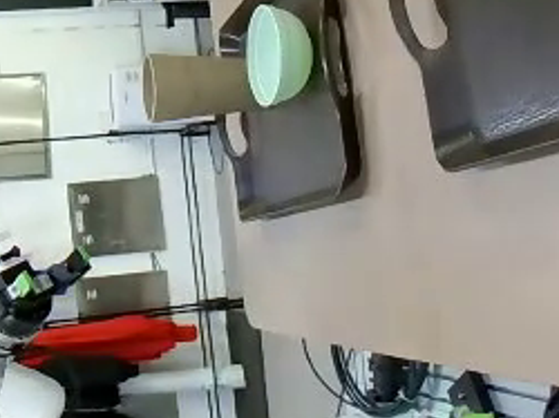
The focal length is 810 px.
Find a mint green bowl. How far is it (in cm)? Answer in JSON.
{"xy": [280, 43], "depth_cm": 82.6}
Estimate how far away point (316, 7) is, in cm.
85.6
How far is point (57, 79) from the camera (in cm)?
431.7
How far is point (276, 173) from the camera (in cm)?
105.3
